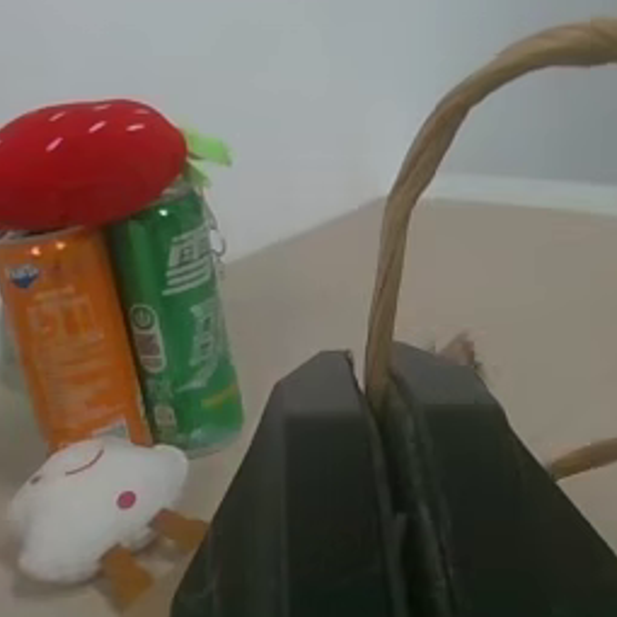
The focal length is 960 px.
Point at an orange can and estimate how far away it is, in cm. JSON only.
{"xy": [52, 277], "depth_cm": 47.2}
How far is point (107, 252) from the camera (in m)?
0.494
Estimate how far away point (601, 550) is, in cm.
6.6
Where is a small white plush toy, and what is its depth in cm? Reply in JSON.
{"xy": [100, 497], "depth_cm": 43.1}
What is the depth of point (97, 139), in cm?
46.0
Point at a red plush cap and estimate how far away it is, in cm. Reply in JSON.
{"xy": [83, 163], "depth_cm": 45.8}
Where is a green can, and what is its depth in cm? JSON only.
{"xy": [165, 260], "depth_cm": 50.1}
